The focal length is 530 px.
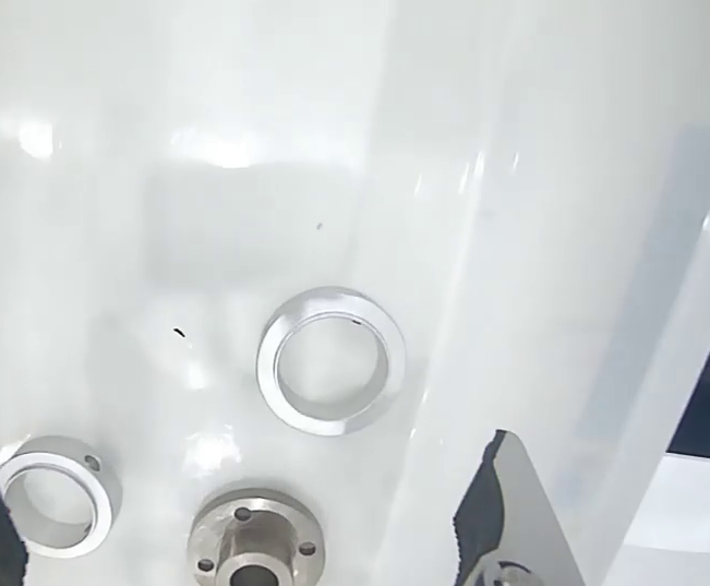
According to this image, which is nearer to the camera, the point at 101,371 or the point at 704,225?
the point at 101,371

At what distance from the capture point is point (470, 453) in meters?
0.20

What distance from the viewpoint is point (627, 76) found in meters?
0.19

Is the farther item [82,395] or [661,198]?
[661,198]

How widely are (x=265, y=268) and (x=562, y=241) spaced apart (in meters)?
0.10

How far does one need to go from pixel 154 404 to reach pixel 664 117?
19.0cm

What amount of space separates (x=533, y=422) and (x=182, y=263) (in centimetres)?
14.0

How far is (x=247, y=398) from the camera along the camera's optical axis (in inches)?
7.41

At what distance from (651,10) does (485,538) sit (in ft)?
0.55

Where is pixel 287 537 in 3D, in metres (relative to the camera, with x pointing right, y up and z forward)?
(-0.023, -0.091, 0.186)

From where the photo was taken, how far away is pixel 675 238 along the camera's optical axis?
0.658ft

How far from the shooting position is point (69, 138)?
164 millimetres

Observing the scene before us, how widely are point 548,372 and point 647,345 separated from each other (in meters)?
0.03

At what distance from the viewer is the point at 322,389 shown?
19.0cm

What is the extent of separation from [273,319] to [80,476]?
0.09 meters

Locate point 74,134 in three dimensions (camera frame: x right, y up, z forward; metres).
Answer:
(-0.088, 0.052, 0.164)

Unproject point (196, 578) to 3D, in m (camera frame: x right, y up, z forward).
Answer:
(-0.062, -0.116, 0.191)

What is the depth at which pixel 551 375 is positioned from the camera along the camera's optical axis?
8.02 inches

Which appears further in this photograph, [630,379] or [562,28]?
[630,379]

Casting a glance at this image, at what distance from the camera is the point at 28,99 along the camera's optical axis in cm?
16.0

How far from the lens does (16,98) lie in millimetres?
159
